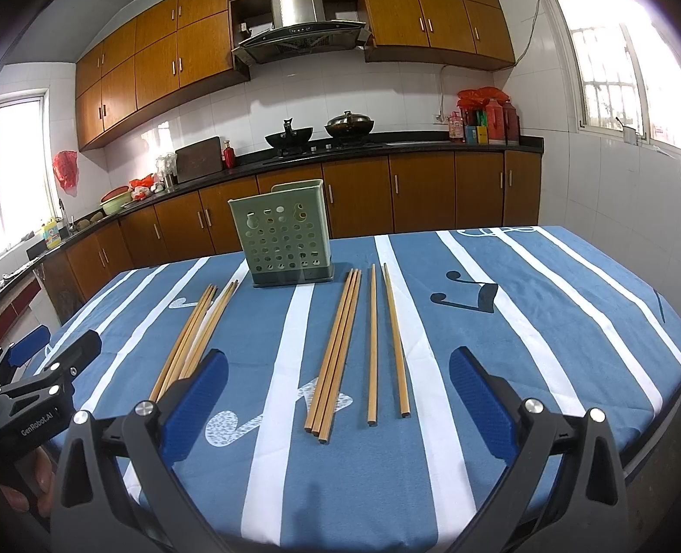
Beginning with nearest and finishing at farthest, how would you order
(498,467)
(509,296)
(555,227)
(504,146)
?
(498,467) → (509,296) → (555,227) → (504,146)

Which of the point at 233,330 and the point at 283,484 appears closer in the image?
the point at 283,484

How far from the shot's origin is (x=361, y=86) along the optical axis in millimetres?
1616

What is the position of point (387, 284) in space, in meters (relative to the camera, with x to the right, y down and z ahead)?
(0.065, 0.010, 0.365)

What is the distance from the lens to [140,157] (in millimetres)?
1693

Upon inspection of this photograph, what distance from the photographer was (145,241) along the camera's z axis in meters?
1.489

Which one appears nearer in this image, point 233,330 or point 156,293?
point 233,330

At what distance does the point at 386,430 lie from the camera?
18.1 centimetres

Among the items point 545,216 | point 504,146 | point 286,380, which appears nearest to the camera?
point 286,380

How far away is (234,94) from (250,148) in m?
0.485

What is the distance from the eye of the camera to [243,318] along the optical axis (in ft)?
1.101

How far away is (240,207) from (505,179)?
1.724 meters

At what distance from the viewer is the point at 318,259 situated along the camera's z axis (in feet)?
1.263

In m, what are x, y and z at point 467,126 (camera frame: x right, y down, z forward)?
(0.962, -1.143, 1.628)

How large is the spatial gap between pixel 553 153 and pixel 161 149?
3.006 m

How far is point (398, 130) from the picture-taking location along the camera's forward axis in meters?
1.783

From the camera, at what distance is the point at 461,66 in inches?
58.41

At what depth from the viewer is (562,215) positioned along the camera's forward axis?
50.92 inches

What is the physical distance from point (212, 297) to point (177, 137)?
6.813 feet

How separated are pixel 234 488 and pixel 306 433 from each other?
3.01 inches

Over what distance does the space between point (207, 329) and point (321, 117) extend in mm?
1877

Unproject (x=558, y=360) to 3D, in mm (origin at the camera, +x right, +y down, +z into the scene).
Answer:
(223, 86, 194)

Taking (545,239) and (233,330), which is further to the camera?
(545,239)
